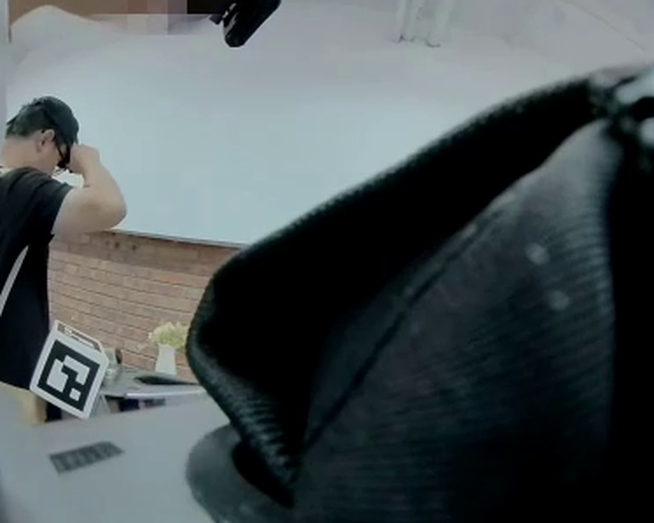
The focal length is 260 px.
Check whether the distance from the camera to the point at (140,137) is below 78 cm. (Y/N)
N.
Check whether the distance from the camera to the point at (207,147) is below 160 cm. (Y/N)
Y.
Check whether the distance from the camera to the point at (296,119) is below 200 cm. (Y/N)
Y.
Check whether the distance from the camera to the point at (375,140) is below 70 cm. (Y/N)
N.
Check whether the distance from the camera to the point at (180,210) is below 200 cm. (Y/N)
Y.
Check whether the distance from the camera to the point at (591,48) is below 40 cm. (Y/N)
N.
